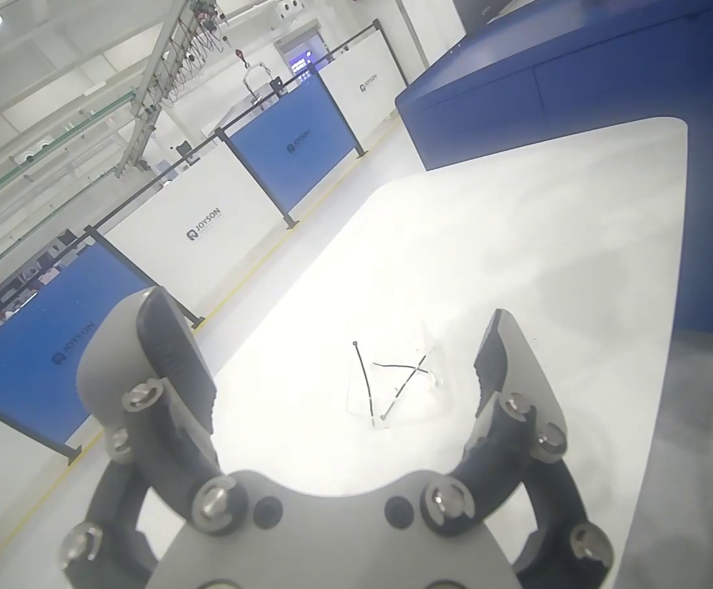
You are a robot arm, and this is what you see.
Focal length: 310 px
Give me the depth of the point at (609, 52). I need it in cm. 46.0
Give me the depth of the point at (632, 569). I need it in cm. 16.3
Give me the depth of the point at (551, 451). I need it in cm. 7.9
